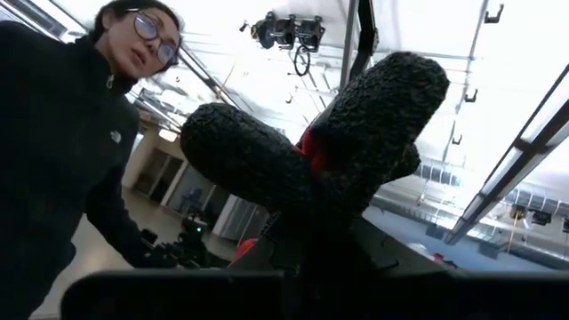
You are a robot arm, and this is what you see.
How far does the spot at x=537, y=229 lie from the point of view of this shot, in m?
Around 3.84 metres.
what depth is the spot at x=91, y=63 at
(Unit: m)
Around 0.55 metres.
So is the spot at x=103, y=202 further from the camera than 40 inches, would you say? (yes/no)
No.
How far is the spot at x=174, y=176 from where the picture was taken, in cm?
Around 507 centimetres.
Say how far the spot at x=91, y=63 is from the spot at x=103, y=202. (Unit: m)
Around 0.37 metres.
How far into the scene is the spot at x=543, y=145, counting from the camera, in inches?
Around 104 inches.
